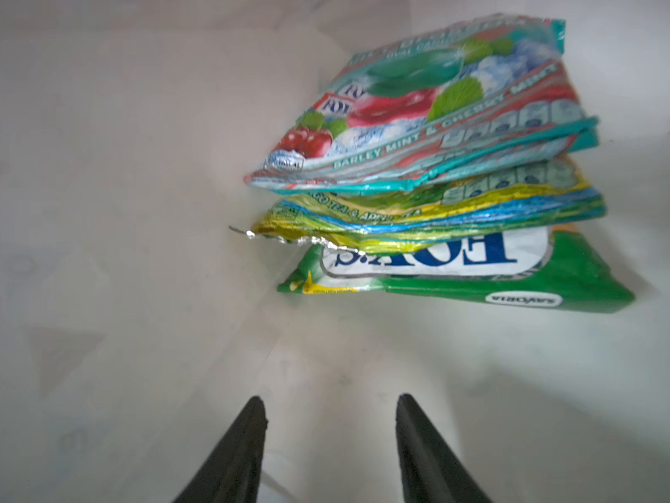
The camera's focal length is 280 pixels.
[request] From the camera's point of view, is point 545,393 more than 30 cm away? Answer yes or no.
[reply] no
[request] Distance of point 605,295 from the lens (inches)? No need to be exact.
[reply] 4 in
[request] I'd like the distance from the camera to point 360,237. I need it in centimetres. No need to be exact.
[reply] 14 cm
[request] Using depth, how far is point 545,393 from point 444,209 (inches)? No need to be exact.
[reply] 4 in
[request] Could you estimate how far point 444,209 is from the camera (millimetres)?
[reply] 115 mm
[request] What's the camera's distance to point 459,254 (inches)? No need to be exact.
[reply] 5 in
